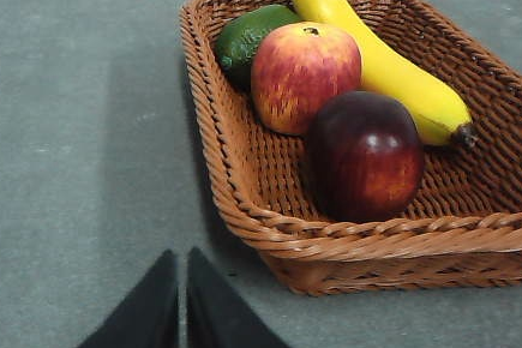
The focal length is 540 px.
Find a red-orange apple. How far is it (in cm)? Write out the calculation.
Location: (306, 64)
Edge pixels: (256, 109), (345, 32)
Size in pixels = √((345 − 256)² + (109 − 32)²) = 118 px
Physical size ≈ 7.3 cm
Distance = focal length × physical size / size in pixels = 540 × 7.3 / 118 = 33.4 cm
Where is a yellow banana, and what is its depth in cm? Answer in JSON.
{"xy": [439, 112], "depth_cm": 32.2}
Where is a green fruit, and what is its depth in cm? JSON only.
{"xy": [241, 34], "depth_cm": 39.0}
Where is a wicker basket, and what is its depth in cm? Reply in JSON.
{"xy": [479, 226], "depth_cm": 21.7}
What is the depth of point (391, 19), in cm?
44.7
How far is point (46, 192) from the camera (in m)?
0.333
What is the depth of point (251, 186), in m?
0.301
